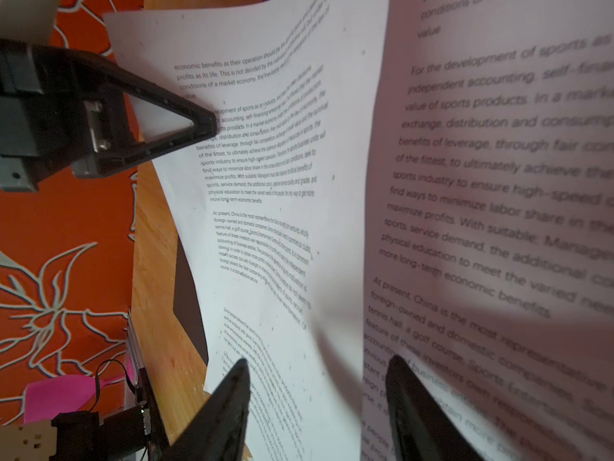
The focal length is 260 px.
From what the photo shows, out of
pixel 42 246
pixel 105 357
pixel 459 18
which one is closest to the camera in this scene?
pixel 459 18

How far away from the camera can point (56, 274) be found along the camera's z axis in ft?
1.955

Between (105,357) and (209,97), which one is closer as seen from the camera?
(209,97)

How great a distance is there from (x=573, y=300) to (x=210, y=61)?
0.686ft

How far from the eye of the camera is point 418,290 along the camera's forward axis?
0.337 ft

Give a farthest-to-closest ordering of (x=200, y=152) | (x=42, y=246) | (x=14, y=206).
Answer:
(x=42, y=246), (x=14, y=206), (x=200, y=152)

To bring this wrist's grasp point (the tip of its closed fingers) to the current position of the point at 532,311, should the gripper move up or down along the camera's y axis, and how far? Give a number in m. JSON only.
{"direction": "up", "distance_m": 0.025}

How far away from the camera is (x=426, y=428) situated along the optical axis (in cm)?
6.2

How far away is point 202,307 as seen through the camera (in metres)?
0.267

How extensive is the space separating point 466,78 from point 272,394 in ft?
0.639

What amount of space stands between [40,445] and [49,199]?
42.0cm

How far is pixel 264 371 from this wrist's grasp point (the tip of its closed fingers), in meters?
0.102

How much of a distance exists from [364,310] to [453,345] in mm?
40

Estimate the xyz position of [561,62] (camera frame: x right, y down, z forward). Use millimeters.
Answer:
(71, -44, 67)

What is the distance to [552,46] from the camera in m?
0.068

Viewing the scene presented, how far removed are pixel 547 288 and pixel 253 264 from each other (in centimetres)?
15.4

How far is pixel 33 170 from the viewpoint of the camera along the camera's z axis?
0.143 metres

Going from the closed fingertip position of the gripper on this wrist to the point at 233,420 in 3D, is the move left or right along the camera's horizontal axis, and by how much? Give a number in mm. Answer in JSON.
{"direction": "left", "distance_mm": 25}

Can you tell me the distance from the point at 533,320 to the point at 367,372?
2.83 inches

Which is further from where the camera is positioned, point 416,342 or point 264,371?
point 264,371

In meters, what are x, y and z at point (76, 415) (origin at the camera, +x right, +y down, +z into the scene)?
(-0.346, 0.261, 0.415)

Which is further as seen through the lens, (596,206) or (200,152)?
(200,152)

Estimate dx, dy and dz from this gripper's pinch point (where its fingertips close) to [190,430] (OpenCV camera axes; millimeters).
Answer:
(-32, -2, -30)

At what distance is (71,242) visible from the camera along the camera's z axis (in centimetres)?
59.8

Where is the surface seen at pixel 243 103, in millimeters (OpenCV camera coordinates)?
(-41, -78, 171)

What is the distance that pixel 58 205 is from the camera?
0.569 m

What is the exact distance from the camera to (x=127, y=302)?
2.292 feet
